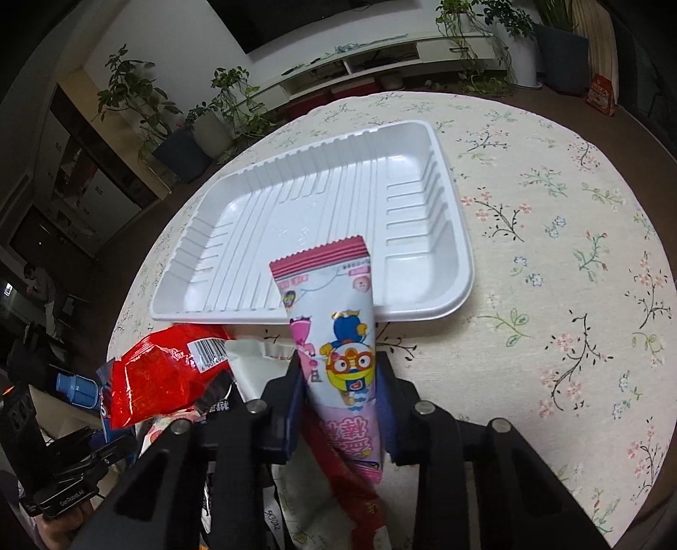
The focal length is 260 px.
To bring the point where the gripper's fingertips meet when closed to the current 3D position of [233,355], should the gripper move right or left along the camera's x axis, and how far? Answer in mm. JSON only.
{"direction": "left", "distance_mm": 52}

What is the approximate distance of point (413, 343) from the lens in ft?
0.435

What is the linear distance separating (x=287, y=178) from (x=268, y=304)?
16.2cm

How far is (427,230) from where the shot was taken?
0.543ft

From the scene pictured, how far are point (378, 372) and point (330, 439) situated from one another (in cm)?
3.7

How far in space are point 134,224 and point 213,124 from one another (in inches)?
74.05

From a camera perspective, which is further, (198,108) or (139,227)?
(139,227)

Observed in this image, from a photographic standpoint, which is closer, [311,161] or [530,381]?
[530,381]

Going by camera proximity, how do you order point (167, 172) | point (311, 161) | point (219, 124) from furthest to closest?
point (167, 172)
point (219, 124)
point (311, 161)

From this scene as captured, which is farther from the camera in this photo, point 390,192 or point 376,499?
point 390,192

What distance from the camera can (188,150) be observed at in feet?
5.872

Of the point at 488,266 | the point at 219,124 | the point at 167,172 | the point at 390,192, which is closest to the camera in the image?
the point at 488,266

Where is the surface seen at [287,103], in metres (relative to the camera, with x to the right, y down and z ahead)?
(-0.399, -1.436, 1.551)

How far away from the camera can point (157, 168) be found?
79.85 inches

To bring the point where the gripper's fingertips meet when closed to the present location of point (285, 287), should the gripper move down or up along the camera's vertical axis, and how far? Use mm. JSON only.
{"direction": "up", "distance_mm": 39}

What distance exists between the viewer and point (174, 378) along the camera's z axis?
137 millimetres

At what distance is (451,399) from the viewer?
11.0cm

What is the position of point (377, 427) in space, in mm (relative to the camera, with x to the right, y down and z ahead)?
(16, 57, 100)

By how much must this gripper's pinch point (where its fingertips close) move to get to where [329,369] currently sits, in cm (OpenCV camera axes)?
(-0.5, -0.8, -3.3)

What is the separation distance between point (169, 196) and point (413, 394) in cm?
305.4

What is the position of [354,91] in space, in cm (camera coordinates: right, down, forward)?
(10.7, -149.8, 149.4)

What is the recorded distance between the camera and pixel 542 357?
0.098m

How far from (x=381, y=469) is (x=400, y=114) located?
0.355m

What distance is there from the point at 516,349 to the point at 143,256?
2.514 m

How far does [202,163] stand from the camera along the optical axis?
197.6 cm

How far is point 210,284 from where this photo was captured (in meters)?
0.235

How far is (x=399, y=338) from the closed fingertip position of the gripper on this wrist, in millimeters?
34
